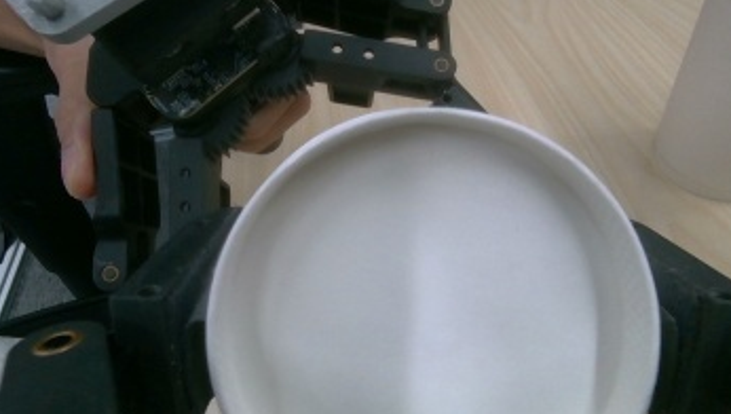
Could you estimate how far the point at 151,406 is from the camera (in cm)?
6.7

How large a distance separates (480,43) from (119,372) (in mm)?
336

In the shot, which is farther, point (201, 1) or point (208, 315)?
point (201, 1)

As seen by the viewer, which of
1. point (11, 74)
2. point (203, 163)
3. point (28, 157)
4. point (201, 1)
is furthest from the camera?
point (28, 157)

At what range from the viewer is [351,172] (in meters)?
0.070

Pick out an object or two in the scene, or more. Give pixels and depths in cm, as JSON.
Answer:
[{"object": "cup", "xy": [429, 290], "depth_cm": 7.1}]

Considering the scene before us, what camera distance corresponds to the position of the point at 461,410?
7.0 centimetres

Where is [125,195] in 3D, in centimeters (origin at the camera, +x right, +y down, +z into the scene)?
(-6.9, -0.3, 13.1)

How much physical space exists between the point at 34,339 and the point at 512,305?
6.9 cm

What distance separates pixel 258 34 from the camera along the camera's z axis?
0.133m

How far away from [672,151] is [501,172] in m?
0.225

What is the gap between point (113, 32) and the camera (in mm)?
101

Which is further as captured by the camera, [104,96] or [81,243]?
[81,243]

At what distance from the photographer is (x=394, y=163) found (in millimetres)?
70

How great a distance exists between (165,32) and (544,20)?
325mm

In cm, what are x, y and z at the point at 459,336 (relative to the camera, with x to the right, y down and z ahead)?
(1.5, 2.0, 7.1)

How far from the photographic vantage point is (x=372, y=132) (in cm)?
6.8

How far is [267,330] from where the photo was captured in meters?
0.070
